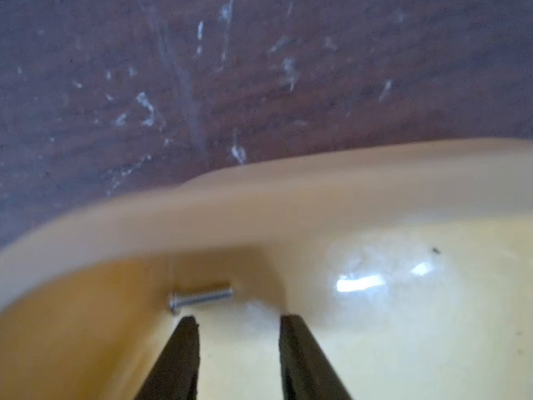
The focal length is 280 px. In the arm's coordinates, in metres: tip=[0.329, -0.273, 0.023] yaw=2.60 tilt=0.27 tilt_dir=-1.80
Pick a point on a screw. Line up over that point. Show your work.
Screw: pixel (199, 300)
Where the gripper would land: (237, 310)
Error right in the image: about -0.014 m
Error up in the image: about 0.003 m
Image right, in the arm's axes = (cos(yaw), sin(yaw)) = (cos(2.60), sin(2.60)) = (-0.857, 0.516)
Image up, in the arm's axes = (-sin(yaw), cos(yaw)) = (-0.516, -0.857)
Move = error right * image right + error up * image up = -0.014 * (-0.857, 0.516) + 0.003 * (-0.516, -0.857) = (0.010, -0.010) m
New position = tip + move = (0.329, -0.273) + (0.010, -0.010) = (0.339, -0.283) m
Length of the move = sqrt(0.010^2 + (-0.010)^2) = 0.014 m
Lined up before the move (within 0.02 m)? 0.014 < 0.02, so yes
